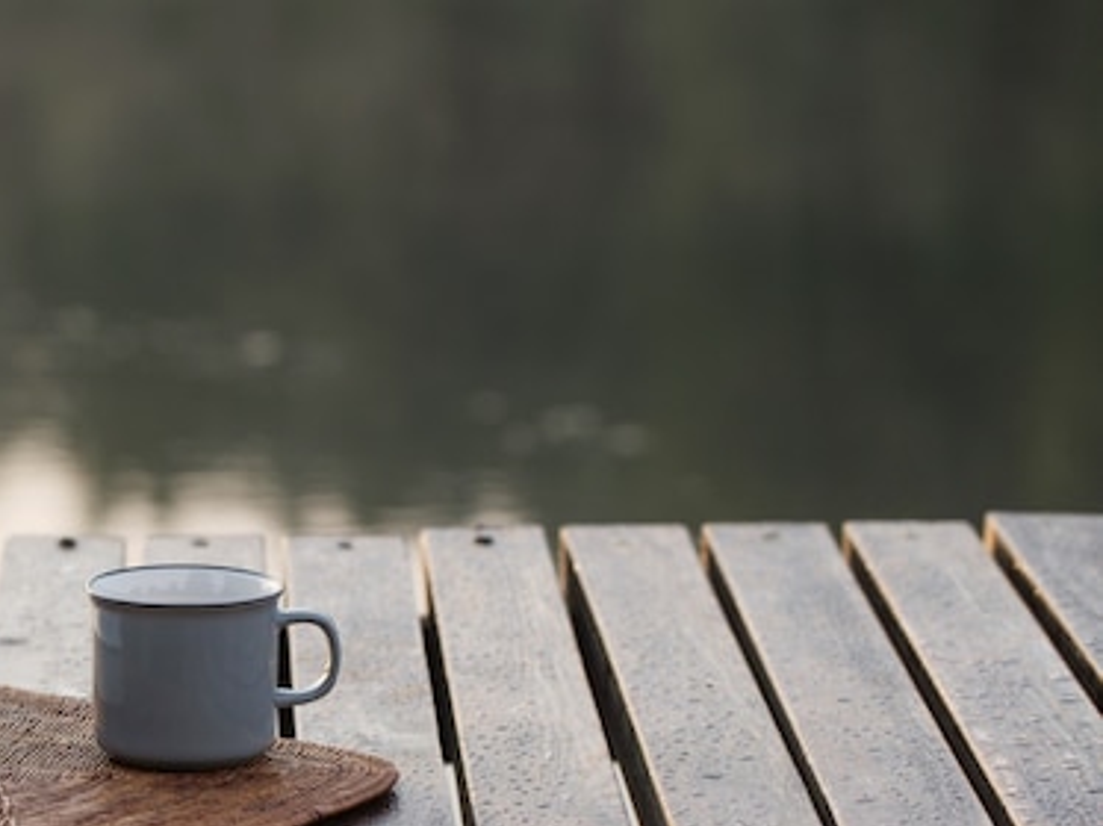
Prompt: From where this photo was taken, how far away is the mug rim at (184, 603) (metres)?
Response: 1.80 m

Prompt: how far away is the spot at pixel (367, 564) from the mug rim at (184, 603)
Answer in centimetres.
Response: 50 cm

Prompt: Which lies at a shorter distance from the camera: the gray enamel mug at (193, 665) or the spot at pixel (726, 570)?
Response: the gray enamel mug at (193, 665)

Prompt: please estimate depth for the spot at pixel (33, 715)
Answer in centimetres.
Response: 192 cm

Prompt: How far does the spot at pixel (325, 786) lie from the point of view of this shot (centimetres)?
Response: 181 cm

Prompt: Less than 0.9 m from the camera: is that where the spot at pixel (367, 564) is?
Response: no

